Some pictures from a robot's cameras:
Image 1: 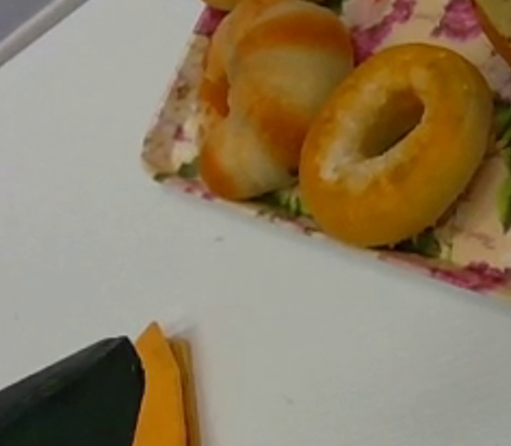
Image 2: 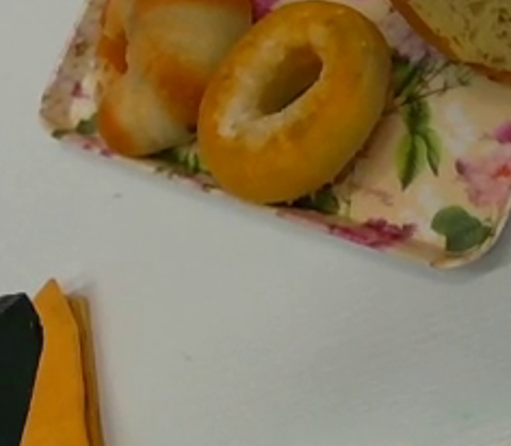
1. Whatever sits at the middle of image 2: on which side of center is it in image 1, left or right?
Right
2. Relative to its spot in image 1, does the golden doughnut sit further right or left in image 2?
Left
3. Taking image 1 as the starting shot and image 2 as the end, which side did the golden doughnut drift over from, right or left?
Right
